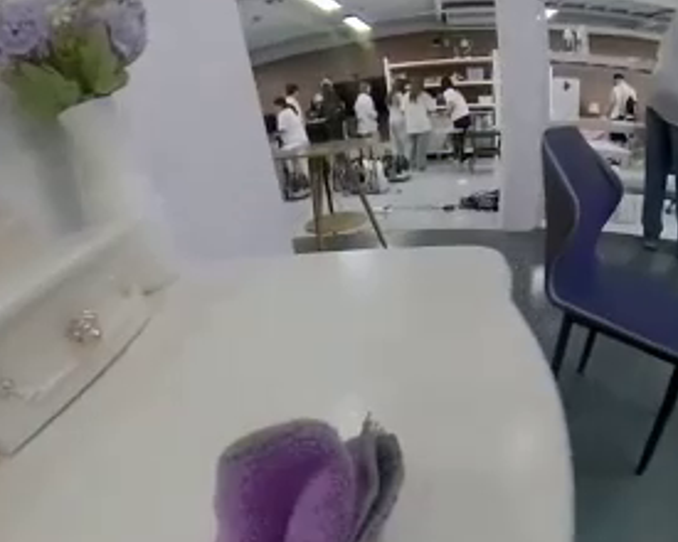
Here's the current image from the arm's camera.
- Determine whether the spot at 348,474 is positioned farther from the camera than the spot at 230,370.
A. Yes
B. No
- B
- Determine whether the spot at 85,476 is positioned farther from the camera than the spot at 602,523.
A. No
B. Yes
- A
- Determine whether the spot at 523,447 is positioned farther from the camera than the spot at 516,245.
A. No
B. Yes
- A
